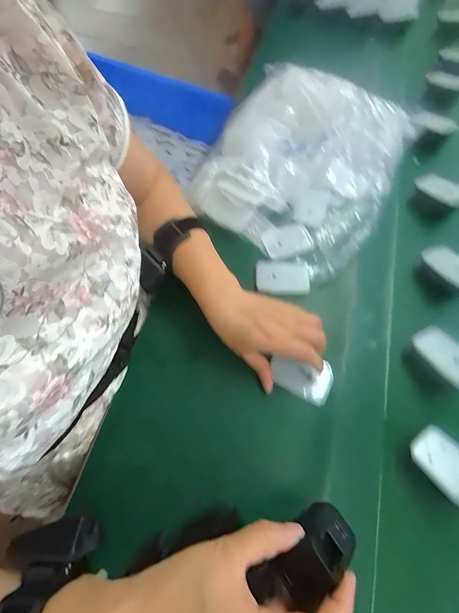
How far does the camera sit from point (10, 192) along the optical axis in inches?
7.47

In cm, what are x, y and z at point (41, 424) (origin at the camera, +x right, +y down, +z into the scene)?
(-13.2, 8.2, 22.7)

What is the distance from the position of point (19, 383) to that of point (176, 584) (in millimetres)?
162

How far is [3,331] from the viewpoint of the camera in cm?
20.1

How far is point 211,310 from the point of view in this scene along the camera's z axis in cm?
35.7

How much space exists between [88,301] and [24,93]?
13.3cm

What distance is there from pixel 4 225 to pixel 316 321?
28.8 cm

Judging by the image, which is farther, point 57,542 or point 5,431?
point 57,542

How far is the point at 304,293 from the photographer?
0.42 m

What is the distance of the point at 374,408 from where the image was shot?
382 mm

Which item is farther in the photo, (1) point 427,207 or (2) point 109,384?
(1) point 427,207

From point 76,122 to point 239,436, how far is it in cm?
31.8

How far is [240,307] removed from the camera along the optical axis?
0.35m

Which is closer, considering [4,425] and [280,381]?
[4,425]

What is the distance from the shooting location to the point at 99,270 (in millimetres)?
244

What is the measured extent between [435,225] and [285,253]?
0.25 metres

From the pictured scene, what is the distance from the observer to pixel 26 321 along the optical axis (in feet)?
0.69

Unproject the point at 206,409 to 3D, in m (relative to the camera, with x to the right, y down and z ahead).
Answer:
(-0.025, 0.115, 0.365)

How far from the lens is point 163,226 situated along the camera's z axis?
37.5 centimetres

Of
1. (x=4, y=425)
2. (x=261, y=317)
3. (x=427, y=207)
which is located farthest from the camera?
(x=427, y=207)

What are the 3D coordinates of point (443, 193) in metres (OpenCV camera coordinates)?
(0.311, -0.164, 0.470)

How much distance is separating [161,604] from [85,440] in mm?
195

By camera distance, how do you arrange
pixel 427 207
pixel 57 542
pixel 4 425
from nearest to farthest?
pixel 4 425, pixel 57 542, pixel 427 207
